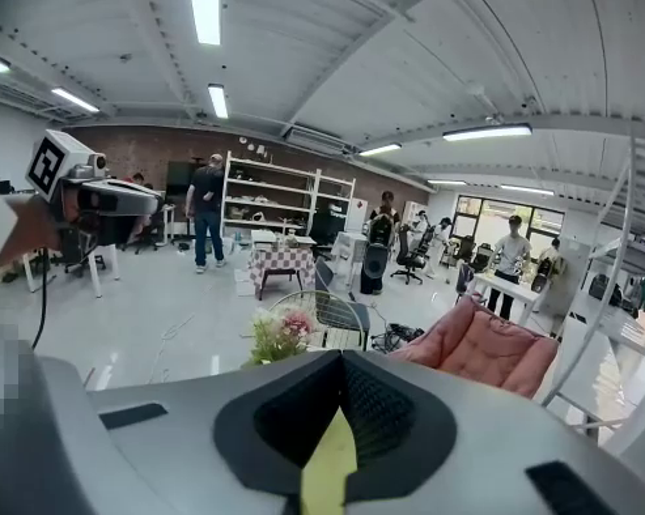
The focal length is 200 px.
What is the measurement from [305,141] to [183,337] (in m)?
4.461

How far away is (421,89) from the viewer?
1.798 m

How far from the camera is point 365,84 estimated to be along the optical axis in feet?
6.655

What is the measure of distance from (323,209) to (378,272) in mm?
2897

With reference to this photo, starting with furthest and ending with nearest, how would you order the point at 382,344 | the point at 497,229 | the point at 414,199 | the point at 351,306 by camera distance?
1. the point at 414,199
2. the point at 497,229
3. the point at 382,344
4. the point at 351,306

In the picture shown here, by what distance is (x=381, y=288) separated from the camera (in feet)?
10.048

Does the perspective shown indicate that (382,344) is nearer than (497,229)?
Yes

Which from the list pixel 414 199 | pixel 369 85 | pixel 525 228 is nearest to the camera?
pixel 369 85

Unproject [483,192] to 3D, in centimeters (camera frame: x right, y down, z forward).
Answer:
(403.0, -165.7, 393.4)

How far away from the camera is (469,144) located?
271.9 centimetres

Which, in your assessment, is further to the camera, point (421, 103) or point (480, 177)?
point (480, 177)

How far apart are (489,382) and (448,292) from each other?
3.317 meters

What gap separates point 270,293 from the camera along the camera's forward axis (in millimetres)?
2583

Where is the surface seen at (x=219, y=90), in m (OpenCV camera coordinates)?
(-1.389, -2.137, 1.979)

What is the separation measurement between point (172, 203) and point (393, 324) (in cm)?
497.6

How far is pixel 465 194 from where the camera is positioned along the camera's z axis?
4346mm

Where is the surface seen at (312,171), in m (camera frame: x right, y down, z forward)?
(-0.287, -2.155, 4.768)

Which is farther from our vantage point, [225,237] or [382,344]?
[225,237]

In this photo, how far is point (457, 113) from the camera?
1.989m

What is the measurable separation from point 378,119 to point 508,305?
3.732m

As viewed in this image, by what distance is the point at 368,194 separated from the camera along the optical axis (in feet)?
17.357

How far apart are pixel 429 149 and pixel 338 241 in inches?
113.02

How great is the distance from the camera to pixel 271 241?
2.122m
